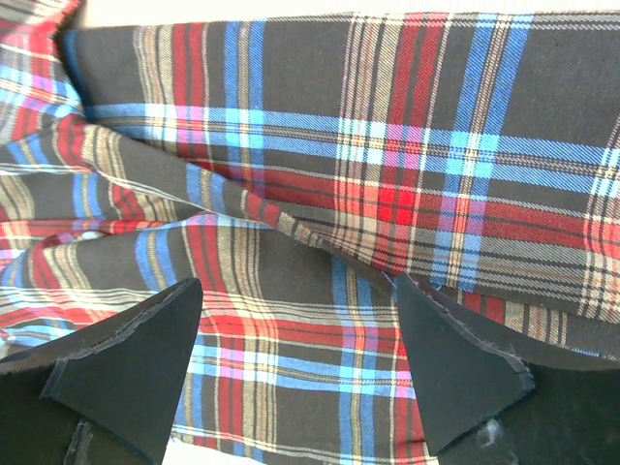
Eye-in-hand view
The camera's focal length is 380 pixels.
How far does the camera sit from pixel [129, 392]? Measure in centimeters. Looks like 9.0cm.
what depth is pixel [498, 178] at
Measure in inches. 7.0in from the camera.
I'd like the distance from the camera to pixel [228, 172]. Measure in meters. Approximately 0.217m.
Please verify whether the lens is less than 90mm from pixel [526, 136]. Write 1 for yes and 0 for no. 0
